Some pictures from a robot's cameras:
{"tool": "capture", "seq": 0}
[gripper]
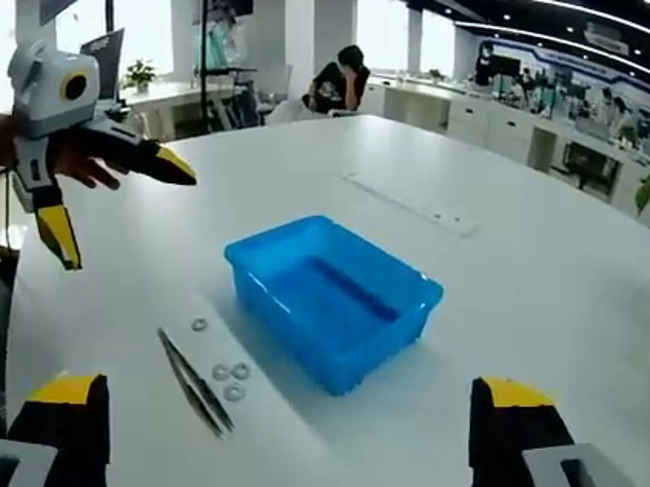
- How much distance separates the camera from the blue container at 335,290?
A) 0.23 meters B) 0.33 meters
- B) 0.33 meters
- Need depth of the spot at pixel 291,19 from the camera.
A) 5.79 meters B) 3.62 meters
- B) 3.62 meters
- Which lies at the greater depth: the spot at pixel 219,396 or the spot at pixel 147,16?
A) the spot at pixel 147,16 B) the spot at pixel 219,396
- A) the spot at pixel 147,16
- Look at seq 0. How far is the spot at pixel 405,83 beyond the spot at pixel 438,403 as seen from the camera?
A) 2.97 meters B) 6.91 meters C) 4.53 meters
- A) 2.97 meters
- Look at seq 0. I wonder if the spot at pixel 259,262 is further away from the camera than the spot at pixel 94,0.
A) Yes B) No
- B) No
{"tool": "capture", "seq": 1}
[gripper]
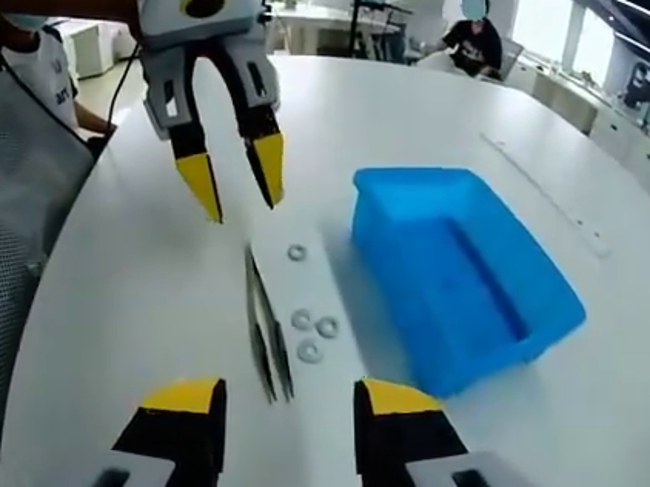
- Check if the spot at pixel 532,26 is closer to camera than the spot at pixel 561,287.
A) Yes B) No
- B) No
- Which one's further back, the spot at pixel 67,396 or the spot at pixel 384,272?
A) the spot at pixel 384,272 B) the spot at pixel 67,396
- A) the spot at pixel 384,272
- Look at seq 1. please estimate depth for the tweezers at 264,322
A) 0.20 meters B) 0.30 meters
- A) 0.20 meters
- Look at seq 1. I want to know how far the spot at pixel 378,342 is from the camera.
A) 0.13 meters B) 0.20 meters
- B) 0.20 meters
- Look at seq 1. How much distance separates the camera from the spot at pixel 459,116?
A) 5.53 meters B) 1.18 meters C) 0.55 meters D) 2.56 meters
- C) 0.55 meters
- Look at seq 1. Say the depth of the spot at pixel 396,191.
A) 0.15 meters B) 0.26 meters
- B) 0.26 meters
